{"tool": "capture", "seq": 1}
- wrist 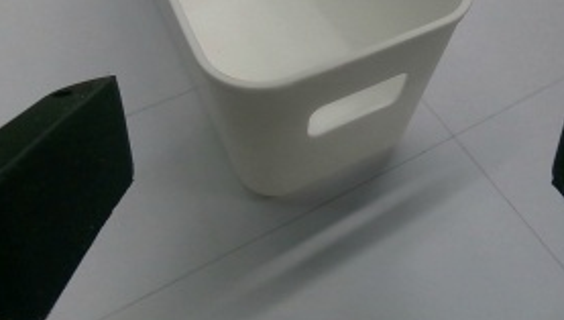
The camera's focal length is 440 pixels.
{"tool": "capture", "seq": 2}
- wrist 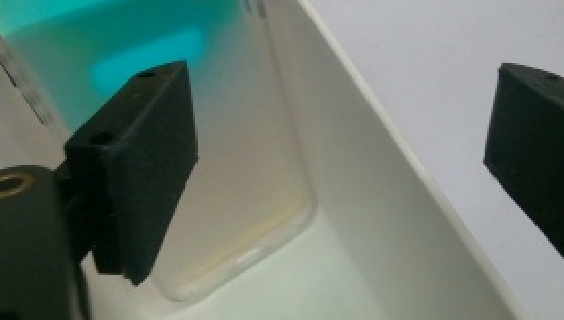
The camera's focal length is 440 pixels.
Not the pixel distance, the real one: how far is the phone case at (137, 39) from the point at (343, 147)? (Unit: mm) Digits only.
76
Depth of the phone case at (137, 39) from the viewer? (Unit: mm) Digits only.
134
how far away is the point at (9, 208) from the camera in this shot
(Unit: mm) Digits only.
72
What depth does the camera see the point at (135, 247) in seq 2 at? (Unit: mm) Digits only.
85
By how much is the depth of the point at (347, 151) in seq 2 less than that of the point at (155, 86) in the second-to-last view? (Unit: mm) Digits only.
94
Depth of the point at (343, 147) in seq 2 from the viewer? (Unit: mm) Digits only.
156
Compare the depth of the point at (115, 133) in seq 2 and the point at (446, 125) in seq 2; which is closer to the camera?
point at (115, 133) in seq 2
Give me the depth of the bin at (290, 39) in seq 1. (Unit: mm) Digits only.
260
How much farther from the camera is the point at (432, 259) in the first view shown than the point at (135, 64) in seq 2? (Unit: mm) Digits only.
56
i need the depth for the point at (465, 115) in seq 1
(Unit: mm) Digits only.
230
